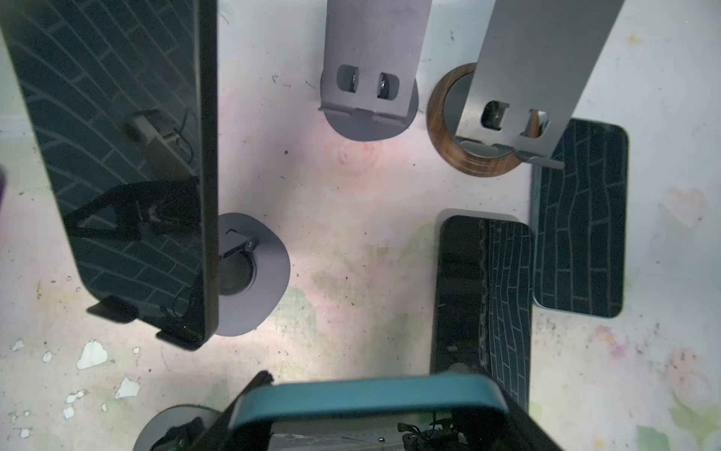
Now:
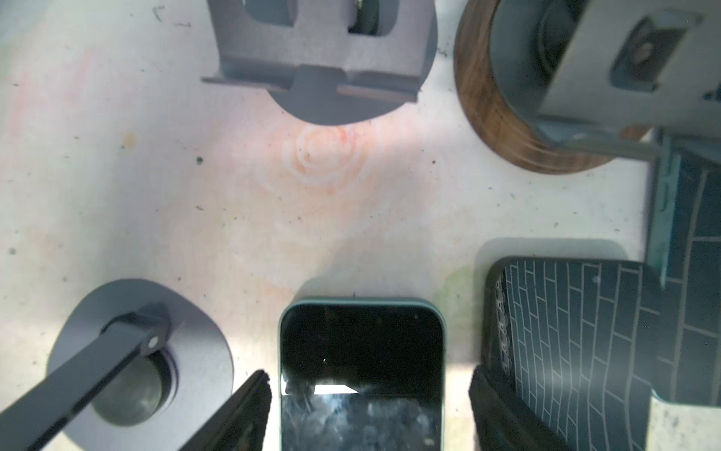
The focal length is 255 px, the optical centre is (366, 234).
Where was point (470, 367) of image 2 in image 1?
[431, 281]
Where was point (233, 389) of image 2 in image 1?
[288, 283]
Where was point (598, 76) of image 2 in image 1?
[476, 122]
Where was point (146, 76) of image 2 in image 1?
[263, 108]
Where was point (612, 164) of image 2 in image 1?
[510, 174]
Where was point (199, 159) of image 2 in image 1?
[286, 152]
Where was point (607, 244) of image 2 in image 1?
[509, 216]
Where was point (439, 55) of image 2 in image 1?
[419, 112]
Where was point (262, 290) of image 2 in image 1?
[312, 226]
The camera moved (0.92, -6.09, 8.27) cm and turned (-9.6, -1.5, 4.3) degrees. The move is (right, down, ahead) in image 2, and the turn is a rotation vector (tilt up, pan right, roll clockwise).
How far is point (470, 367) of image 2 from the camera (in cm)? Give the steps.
In image 1: (431, 281)
Lens distortion: small, but non-square pixels can throw off triangulation
Depth by eye: about 12.0 cm
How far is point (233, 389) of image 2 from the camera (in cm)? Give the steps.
In image 1: (288, 283)
Lens distortion: small, but non-square pixels can throw off triangulation
Depth by eye: about 11.9 cm
